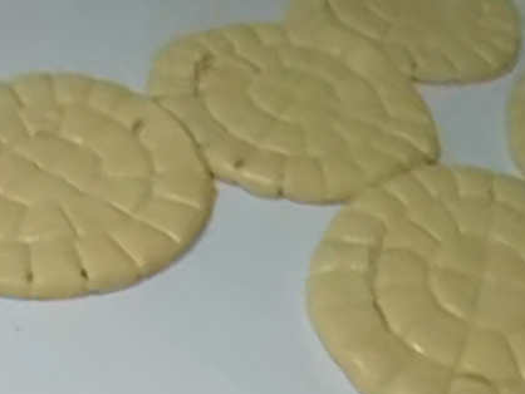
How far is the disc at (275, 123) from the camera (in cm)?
84.5
